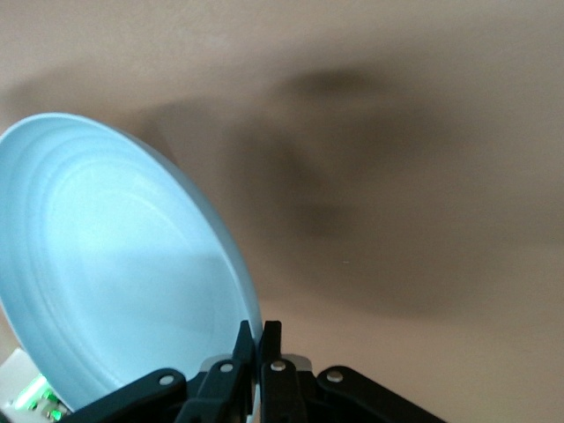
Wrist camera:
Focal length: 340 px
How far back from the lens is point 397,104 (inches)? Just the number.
8.4

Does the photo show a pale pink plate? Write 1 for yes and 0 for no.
0

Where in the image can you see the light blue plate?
123,273

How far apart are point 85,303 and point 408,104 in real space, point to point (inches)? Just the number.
9.8

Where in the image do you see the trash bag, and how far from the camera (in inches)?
Not in frame

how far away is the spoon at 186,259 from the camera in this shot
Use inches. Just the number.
Not in the image

